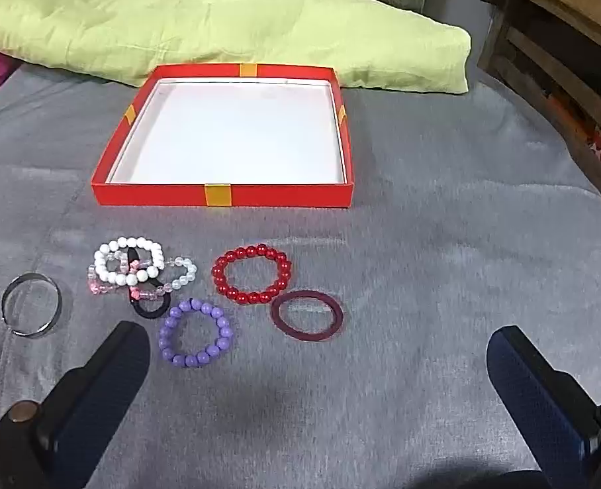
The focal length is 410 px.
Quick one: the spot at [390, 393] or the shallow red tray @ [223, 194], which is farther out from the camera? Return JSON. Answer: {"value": "shallow red tray @ [223, 194]"}
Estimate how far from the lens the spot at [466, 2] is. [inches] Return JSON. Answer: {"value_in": 38.5}
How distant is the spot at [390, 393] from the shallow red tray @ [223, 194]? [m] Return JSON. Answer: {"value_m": 0.232}
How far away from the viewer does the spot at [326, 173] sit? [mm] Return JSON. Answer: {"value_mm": 428}
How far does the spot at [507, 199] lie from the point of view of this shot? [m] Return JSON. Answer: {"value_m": 0.433}
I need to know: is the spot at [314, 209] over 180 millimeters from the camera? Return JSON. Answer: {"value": true}
